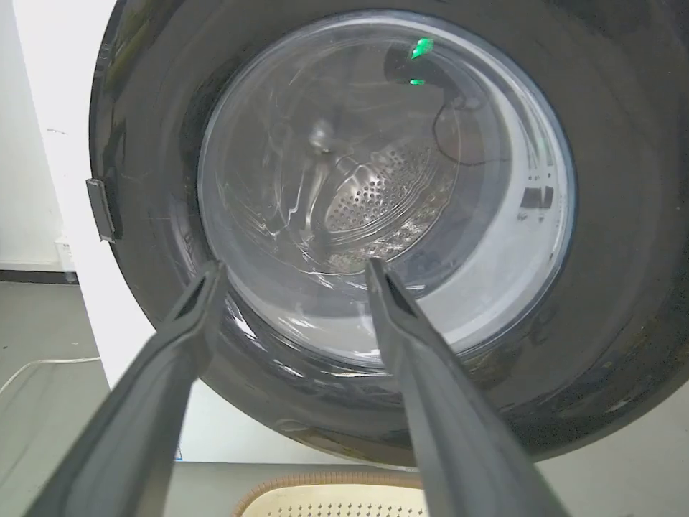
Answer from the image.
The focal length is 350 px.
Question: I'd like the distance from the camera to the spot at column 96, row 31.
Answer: 26.7 cm

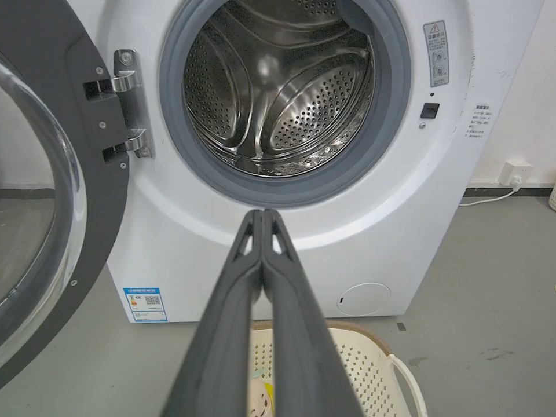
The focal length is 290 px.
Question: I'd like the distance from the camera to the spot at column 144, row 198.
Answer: 42.5 cm

